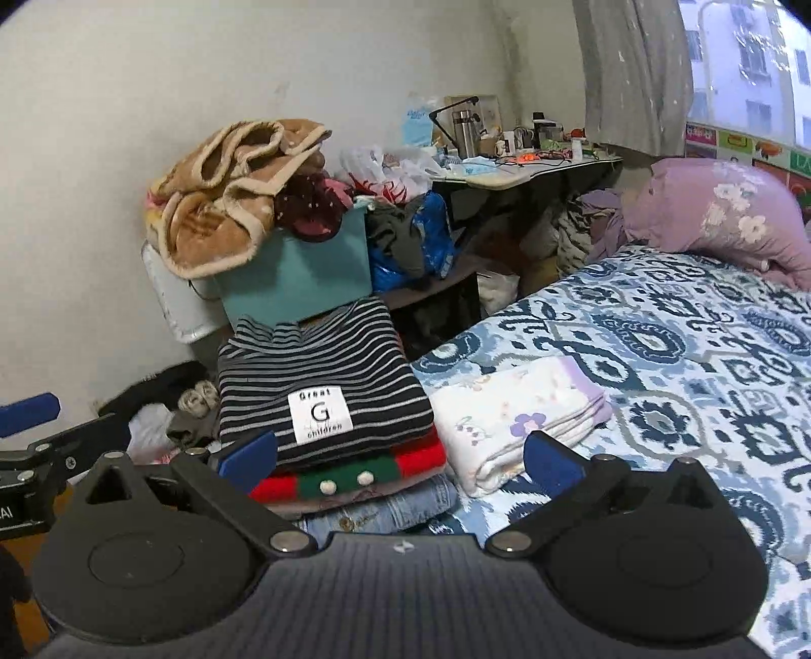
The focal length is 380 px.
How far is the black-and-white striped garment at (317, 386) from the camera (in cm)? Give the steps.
Real span ≈ 16.6 cm
Endpoints: (221, 403), (411, 370)
Span in the image = √((411 − 221)² + (403 − 370)²) = 193 px
Distance = focal length × real span ÷ span in the image = 380 × 16.6 ÷ 193 = 32.7 cm
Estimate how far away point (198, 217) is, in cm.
82.9
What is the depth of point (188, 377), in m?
1.137
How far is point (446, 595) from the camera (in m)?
0.045
